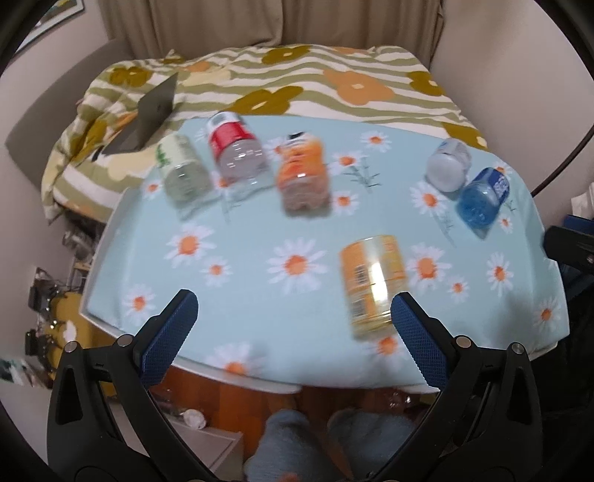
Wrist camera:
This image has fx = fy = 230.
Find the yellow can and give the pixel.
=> column 373, row 282
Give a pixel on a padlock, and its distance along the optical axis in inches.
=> I don't see the padlock anywhere in the frame.
